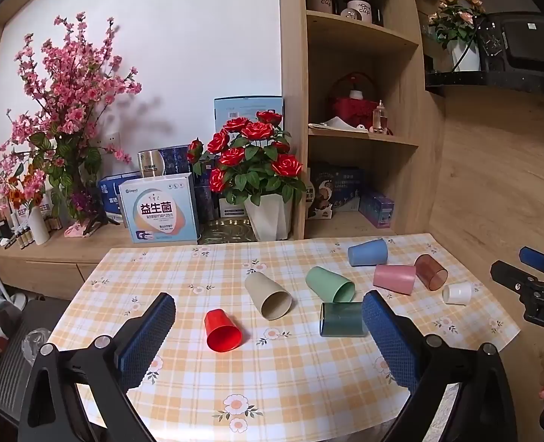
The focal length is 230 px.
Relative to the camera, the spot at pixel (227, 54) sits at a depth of 79.5 cm.
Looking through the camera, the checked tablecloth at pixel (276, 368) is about 34.5 cm away.
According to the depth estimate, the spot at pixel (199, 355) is 36.3 cm from the camera.
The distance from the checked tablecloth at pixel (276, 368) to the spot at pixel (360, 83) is 102.1 cm.
